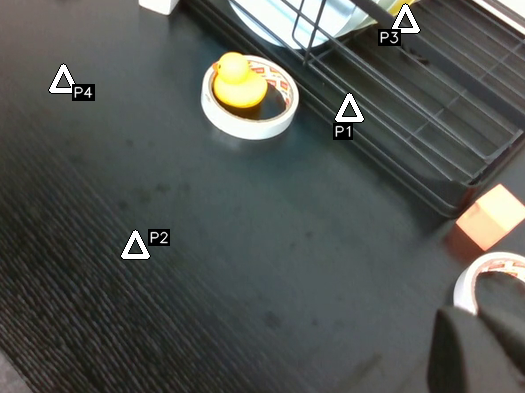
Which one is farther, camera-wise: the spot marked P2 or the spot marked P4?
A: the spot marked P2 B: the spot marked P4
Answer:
B: the spot marked P4
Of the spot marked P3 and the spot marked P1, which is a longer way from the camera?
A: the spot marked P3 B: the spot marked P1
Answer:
A: the spot marked P3
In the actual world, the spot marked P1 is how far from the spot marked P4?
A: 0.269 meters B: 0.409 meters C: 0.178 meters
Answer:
A: 0.269 meters
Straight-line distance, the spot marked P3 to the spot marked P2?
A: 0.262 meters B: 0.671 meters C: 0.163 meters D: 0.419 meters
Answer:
D: 0.419 meters
